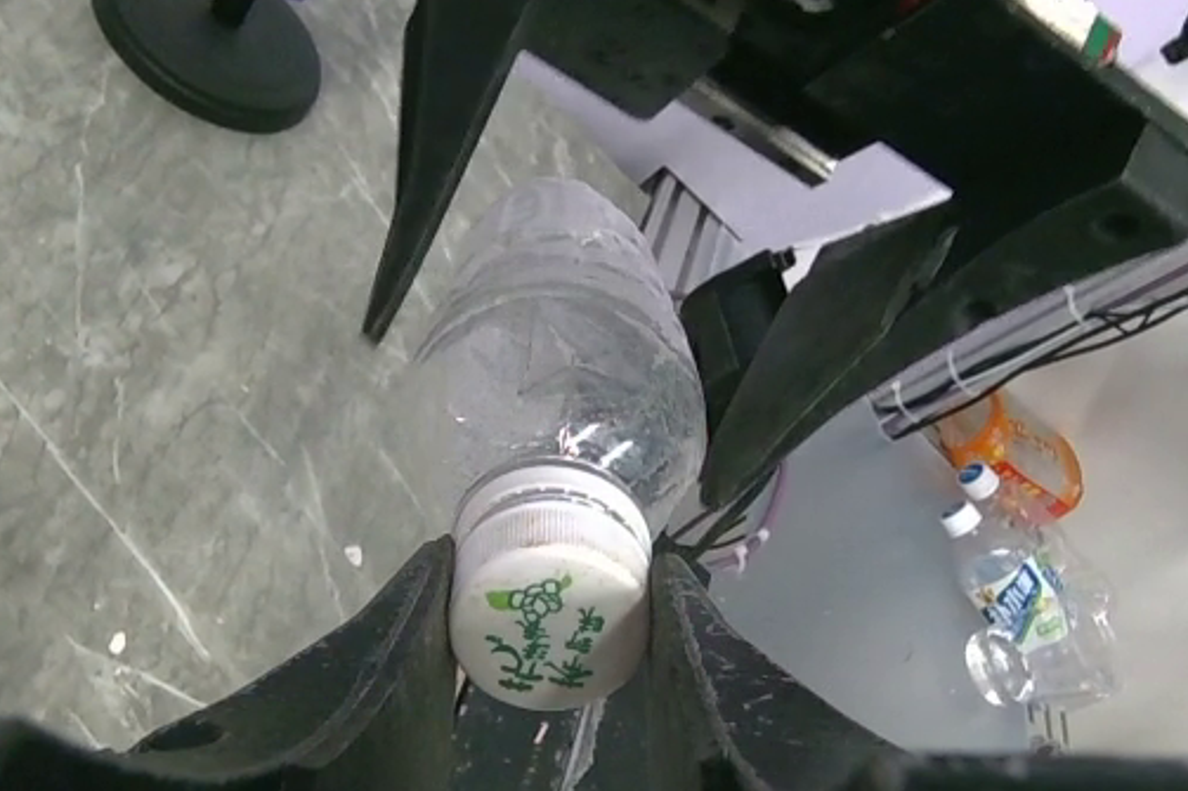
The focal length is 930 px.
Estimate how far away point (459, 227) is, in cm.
55.8
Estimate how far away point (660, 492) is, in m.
0.171
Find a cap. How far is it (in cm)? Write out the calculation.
Position in the image: (551, 539)
Edges: (455, 584), (646, 590)
Size in pixels = sqrt((646 - 455)**2 + (590 - 584)**2) = 191 px
True size ~ 2.6 cm
Distance = focal length * true size / size in pixels = 930 * 2.6 / 191 = 12.7 cm
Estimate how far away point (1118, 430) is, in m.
0.927
